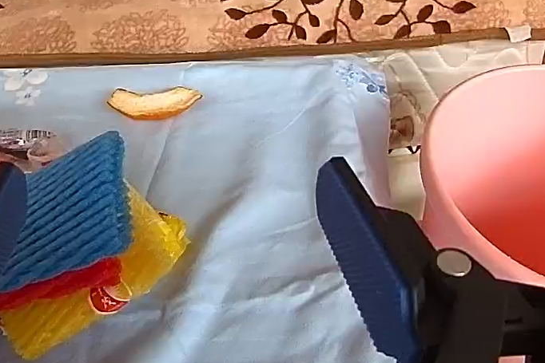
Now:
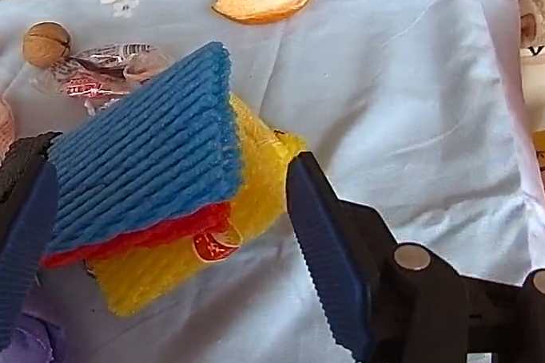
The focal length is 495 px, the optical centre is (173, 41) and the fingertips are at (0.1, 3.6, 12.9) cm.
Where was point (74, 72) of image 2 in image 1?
out of view
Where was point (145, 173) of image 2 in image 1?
[52, 233]
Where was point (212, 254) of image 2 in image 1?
[106, 306]
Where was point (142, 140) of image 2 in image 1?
[49, 206]
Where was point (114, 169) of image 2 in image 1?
[25, 229]
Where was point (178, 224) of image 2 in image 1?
[78, 276]
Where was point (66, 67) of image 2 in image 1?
out of view
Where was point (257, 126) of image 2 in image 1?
[144, 207]
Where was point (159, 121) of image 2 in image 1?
[64, 192]
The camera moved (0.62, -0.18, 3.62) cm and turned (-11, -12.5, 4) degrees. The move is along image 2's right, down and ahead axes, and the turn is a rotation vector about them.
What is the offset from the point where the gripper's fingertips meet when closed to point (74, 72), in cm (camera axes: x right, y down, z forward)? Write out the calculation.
In image 1: out of view, so can't triangulate
Depth by eye ≈ 29.7 cm
Right of the camera = (x − centre x) × depth ÷ focal length = (74 − 173) × 29.7 ÷ 495 = -5.9 cm
Down from the camera = (y − centre y) × depth ÷ focal length = (72 − 41) × 29.7 ÷ 495 = 1.9 cm
Offset = (right, down, depth) − fingertips = (-5.9, 1.9, 29.7) − (0.1, 3.6, 12.9) = (-6.0, -1.7, 16.8) cm
Between the fingers? no
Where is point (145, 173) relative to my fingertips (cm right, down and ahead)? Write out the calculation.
In image 1: (52, 233)
Lens distortion: too large to triangulate
Depth by eye ≈ 14.5 cm
Right of the camera ≈ -0.9 cm
Down from the camera ≈ 4.0 cm
Offset = (right, down, depth) − fingertips = (-0.9, 4.0, 14.5) − (0.1, 3.6, 12.9) = (-1.0, 0.4, 1.6) cm
Between the fingers? maybe
